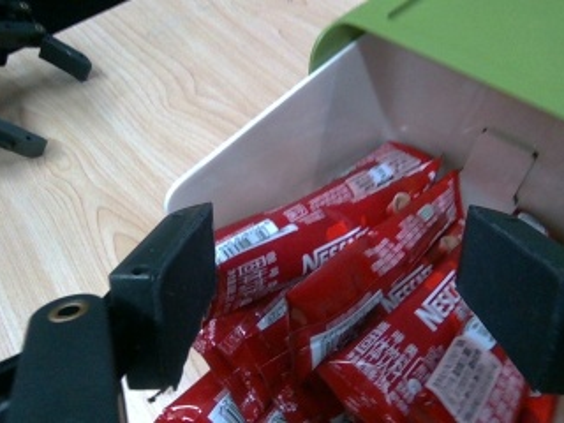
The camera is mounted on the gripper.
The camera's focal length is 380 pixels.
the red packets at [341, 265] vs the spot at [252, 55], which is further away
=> The spot at [252, 55]
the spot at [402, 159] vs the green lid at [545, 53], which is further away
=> The spot at [402, 159]
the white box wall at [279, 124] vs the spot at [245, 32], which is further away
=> The spot at [245, 32]
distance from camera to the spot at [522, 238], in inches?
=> 3.0 inches
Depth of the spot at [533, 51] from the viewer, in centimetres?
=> 12.9 centimetres
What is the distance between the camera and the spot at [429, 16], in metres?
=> 0.146 metres
